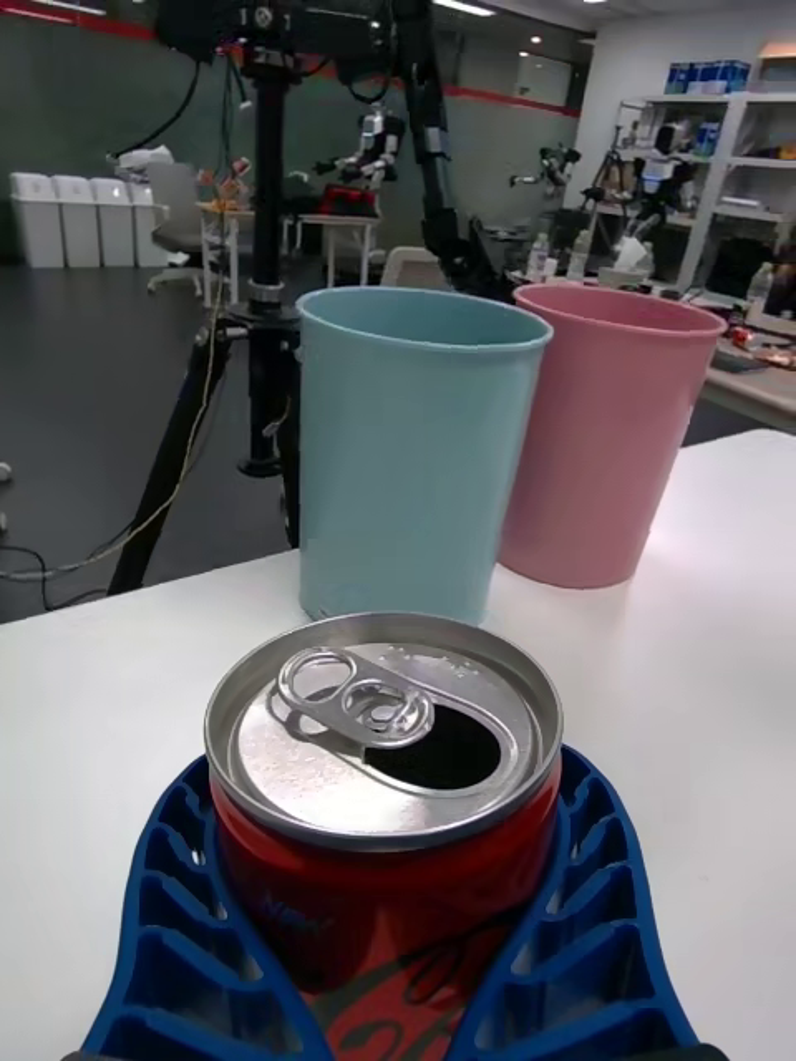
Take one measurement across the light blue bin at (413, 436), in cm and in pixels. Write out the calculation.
True size ≈ 14.1 cm
Edge pixels: (303, 451), (518, 457)
Size in the image = sqrt((518 - 303)^2 + (457 - 451)^2) = 215 px
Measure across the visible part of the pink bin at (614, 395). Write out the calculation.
True size ≈ 26.5 cm
Edge pixels: (577, 586), (622, 292)
Size in the image = sqrt((622 - 577)^2 + (586 - 292)^2) = 297 px
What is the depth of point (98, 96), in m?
5.686
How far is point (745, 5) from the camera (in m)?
6.063
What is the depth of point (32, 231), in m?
5.516
